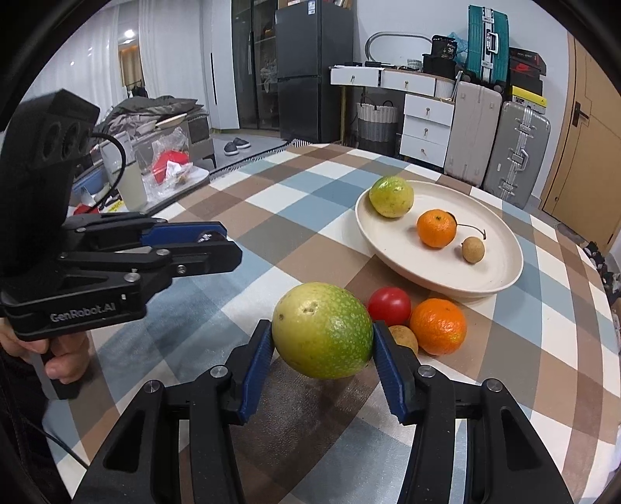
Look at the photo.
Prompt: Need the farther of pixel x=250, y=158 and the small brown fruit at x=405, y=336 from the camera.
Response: Depth comparison of pixel x=250, y=158 and the small brown fruit at x=405, y=336: the farther is pixel x=250, y=158.

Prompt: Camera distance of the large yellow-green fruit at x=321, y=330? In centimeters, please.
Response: Along the camera's viewing axis, the large yellow-green fruit at x=321, y=330 is 10 centimeters out.

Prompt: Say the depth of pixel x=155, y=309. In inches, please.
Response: Seen from the camera, pixel x=155, y=309 lies at a depth of 7 inches.

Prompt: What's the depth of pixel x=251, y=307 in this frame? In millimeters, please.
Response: From where the picture was taken, pixel x=251, y=307 is about 185 millimeters away.

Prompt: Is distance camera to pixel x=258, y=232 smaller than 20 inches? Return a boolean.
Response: true

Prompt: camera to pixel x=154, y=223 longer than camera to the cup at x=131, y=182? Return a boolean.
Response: false

